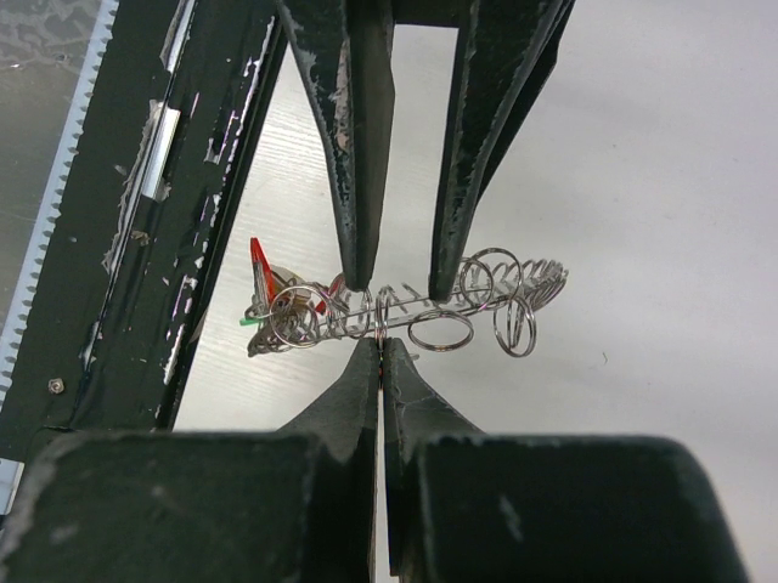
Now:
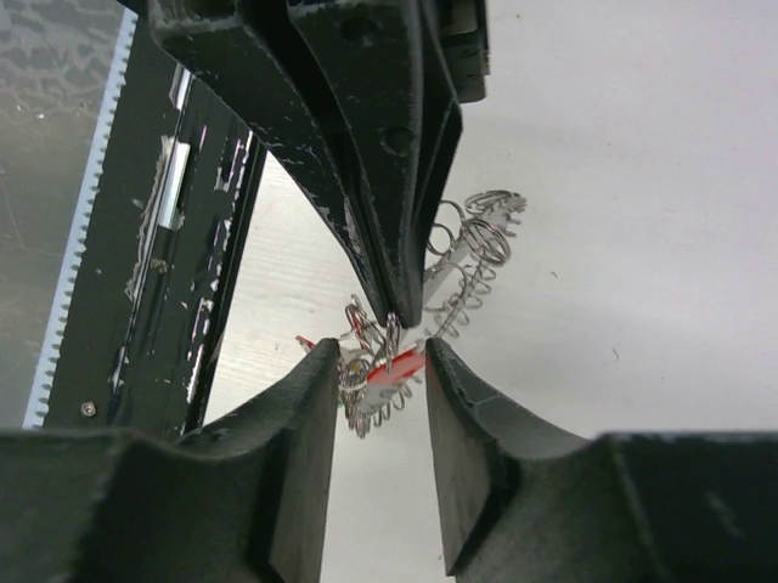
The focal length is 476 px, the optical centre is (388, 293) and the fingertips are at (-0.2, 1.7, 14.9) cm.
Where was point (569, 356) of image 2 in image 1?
[560, 356]
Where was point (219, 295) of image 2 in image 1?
[203, 273]
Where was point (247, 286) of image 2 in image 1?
[234, 265]
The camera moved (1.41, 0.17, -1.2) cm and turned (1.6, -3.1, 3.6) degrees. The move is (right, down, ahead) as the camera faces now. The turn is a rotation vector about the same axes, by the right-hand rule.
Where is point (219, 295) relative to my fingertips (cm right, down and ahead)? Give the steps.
Match in image 1: (203, 273)
Lens distortion: small
With the camera's turn undone = (203, 273) rotated by (-1.6, 3.1, -3.6) degrees = (232, 297)
Disparity in x = 232 - 219 = 13 px
Pixels from centre = 232 - 388 = -156 px
Depth = (focal length * move right - pixels from centre * move ahead) / disparity = (476 * 1.41 - (-156) * (-1.2)) / 13 = (671.16 - 187.2) / 13 = 483.96 / 13 = 37.2 cm
Right of the camera = (x - centre x) * depth / focal length = (219 - 388) * 37.2 / 476 = -13.2 cm
Down from the camera = (y - centre y) * depth / focal length = (295 - 293) * 37.2 / 476 = 0.2 cm
Offset = (right, down, depth) - fingertips = (-13.2, 0.2, 37.2) - (-0.2, 1.7, 14.9) = (-13.0, -1.5, 22.3) cm
Would closing now pinch that exact spot? no
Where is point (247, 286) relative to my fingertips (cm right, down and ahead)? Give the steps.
Match in image 1: (234, 265)
Lens distortion: small
With the camera's turn undone = (234, 265) rotated by (-1.6, 3.1, -3.6) degrees = (261, 287)
Disparity in x = 261 - 247 = 14 px
Pixels from centre = 261 - 388 = -127 px
Depth = (focal length * move right - pixels from centre * move ahead) / disparity = (476 * 1.41 - (-127) * (-1.2)) / 14 = (671.16 - 152.4) / 14 = 518.76 / 14 = 37.1 cm
Right of the camera = (x - centre x) * depth / focal length = (247 - 388) * 37.1 / 476 = -11.0 cm
Down from the camera = (y - centre y) * depth / focal length = (286 - 293) * 37.1 / 476 = -0.5 cm
Offset = (right, down, depth) - fingertips = (-11.0, -0.5, 37.1) - (-0.2, 1.7, 14.9) = (-10.8, -2.2, 22.2) cm
Would closing now pinch that exact spot? no
